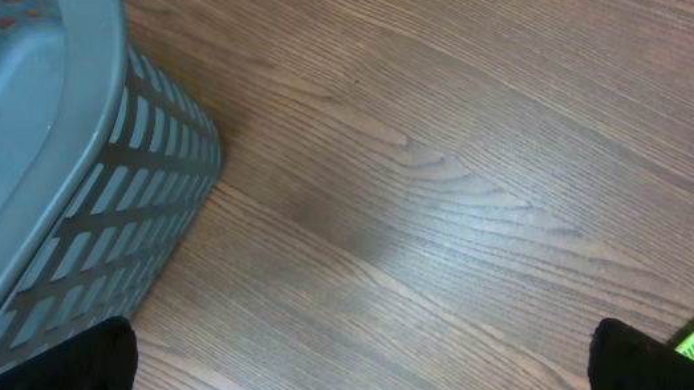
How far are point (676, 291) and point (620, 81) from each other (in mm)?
204

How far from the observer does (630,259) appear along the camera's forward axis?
0.40 m

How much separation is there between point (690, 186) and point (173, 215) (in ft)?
1.51

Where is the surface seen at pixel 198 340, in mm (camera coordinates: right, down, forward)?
(-142, 139, 416)

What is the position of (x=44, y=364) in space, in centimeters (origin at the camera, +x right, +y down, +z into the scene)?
(-5.0, 2.8, 7.2)

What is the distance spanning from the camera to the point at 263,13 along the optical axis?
0.42 m

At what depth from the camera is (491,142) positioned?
15.93 inches

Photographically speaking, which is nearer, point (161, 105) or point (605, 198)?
point (161, 105)

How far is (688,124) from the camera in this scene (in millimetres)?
396

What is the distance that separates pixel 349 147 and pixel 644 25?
0.999 ft

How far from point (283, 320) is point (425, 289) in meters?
0.14

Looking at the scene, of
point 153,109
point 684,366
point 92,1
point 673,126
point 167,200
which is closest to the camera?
point 684,366

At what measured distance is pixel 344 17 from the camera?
1.355 feet

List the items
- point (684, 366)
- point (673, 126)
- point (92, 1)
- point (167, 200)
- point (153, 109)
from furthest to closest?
point (673, 126)
point (167, 200)
point (153, 109)
point (92, 1)
point (684, 366)

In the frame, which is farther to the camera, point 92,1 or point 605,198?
point 605,198

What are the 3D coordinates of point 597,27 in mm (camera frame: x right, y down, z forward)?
(240, -160, 401)

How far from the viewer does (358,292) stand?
408mm

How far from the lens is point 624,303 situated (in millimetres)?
396

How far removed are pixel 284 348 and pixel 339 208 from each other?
0.14 metres

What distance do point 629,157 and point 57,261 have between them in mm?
451

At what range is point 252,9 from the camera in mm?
417

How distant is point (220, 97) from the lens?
41.7cm

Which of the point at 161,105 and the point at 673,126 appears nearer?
the point at 161,105
